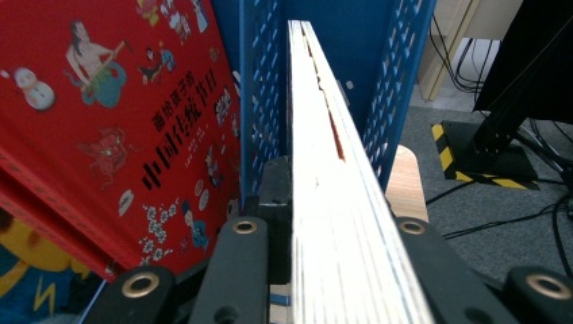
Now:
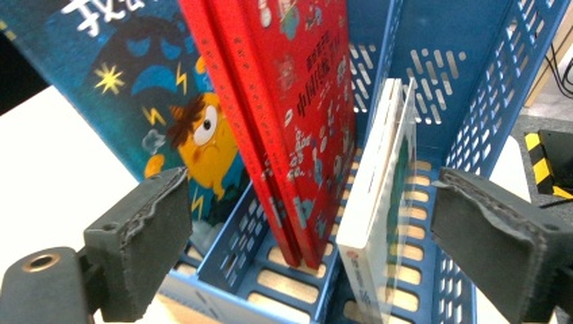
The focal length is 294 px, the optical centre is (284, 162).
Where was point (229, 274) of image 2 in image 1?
out of view
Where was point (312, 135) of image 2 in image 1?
[181, 200]
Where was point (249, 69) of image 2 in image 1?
[22, 171]
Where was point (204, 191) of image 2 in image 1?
[56, 275]
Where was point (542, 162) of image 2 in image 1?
[446, 150]
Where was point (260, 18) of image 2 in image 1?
[25, 99]
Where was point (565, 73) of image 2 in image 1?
[457, 69]
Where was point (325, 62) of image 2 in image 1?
[190, 109]
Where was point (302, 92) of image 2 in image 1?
[149, 161]
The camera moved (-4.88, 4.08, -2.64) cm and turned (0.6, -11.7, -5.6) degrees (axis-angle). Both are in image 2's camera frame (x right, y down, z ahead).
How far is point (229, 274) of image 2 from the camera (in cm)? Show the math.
Same point in image 1: out of view, so can't triangulate
Depth by eye ≈ 24.1 cm
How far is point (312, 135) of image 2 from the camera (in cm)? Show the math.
Same point in image 1: (181, 200)
Lens distortion: small
With the camera's turn undone = (181, 200) rotated by (-0.6, 11.7, 5.6) degrees = (241, 194)
Shift in x = 241 − 312 = -71 px
Pixels from centre = 241 − 284 = -43 px
Depth = (focal length × move right − pixels from centre × move ahead) ÷ shift = (294 × (-4.88) − (-43) × (-2.64)) ÷ (-71) = (-1434.72 − 113.52) ÷ (-71) = -1548.24 ÷ (-71) = 21.8 cm
